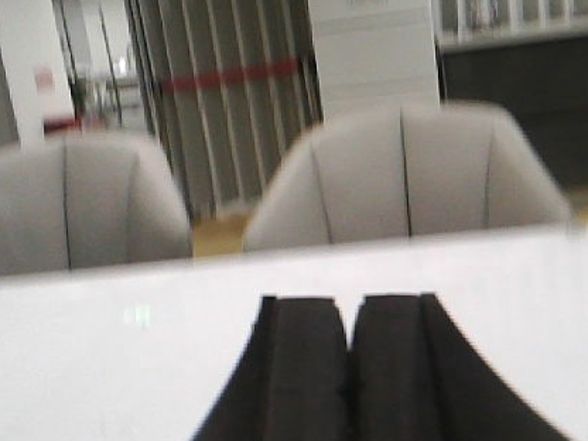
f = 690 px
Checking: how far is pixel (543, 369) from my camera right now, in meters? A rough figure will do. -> I'd estimate 0.57 meters.
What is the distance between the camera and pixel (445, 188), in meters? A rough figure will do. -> 1.03 meters, roughly.
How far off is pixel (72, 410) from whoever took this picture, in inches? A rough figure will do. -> It's 25 inches away.
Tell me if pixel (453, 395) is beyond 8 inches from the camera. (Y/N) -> N
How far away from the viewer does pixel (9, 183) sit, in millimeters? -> Its depth is about 1265 millimeters.
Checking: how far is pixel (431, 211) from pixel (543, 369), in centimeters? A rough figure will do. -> It comes to 50 centimeters.
